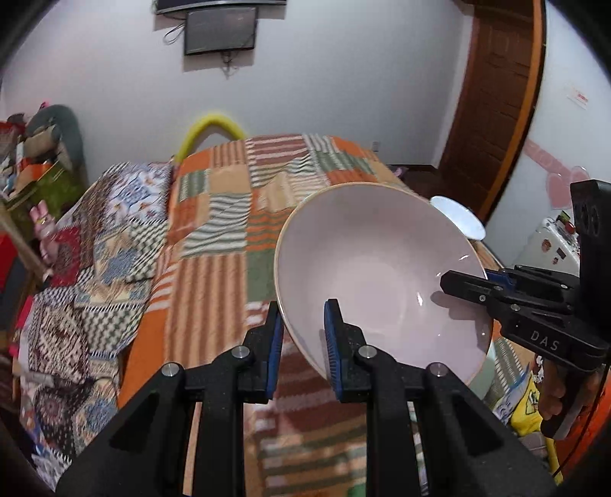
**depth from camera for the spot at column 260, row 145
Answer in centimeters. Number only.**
72.1

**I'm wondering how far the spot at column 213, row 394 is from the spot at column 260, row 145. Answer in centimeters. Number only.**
77.7

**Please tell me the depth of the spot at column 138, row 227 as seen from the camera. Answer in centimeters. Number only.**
48.7

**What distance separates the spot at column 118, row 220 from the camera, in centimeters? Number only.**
48.1

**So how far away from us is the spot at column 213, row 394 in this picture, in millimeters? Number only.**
56

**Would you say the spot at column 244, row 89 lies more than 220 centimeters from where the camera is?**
No

